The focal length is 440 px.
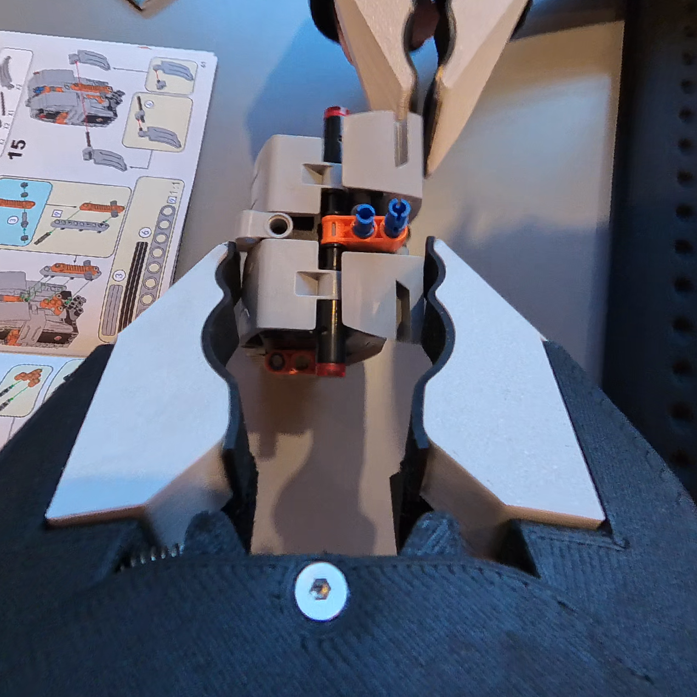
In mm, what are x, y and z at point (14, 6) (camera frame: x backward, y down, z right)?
(-228, -204, -198)

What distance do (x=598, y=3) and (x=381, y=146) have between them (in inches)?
11.52

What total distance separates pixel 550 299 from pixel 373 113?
169 millimetres

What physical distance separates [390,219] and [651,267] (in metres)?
0.185

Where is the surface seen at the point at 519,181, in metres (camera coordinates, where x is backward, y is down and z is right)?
(-0.250, -0.100, 0.100)

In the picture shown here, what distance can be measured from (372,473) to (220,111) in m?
0.212

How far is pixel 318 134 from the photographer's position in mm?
244

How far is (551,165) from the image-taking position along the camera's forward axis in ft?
0.832

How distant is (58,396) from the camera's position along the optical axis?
0.080 m

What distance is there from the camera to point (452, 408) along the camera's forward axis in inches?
3.14

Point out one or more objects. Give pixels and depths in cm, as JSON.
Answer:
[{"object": "open instruction booklet", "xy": [53, 202], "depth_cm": 21.3}, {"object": "grey panel", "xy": [378, 156], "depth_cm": 11.2}, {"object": "small grey brick model", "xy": [292, 270], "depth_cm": 11.3}, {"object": "orange beam", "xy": [338, 231], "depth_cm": 11.6}, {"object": "grey table", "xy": [520, 213], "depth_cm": 24.7}]

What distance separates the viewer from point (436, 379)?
0.085 meters

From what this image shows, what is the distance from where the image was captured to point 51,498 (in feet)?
0.218

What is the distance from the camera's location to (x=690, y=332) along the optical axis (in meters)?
0.224

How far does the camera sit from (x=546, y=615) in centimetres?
5.4
